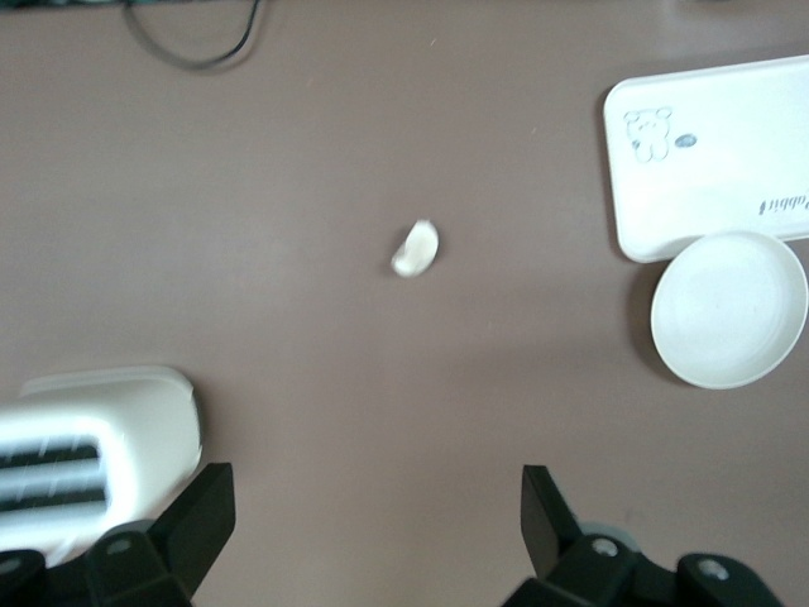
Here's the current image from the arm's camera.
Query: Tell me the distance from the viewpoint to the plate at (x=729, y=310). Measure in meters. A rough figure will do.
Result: approx. 0.63 m
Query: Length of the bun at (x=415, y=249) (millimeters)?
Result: approx. 72 mm
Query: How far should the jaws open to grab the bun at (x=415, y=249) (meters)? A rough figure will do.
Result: approx. 0.04 m
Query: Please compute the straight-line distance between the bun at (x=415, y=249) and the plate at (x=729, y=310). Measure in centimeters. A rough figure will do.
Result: approx. 41 cm
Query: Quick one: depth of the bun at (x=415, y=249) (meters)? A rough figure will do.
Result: approx. 0.58 m
